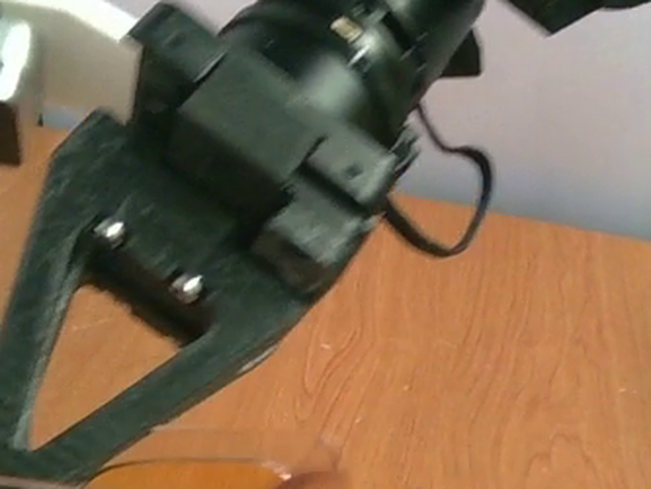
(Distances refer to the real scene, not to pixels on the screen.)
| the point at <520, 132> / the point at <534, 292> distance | 18.6 centimetres |
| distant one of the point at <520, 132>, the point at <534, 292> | the point at <520, 132> |
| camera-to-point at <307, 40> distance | 20.0 centimetres |
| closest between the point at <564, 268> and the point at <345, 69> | the point at <345, 69> |
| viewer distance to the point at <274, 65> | 19.6 centimetres |
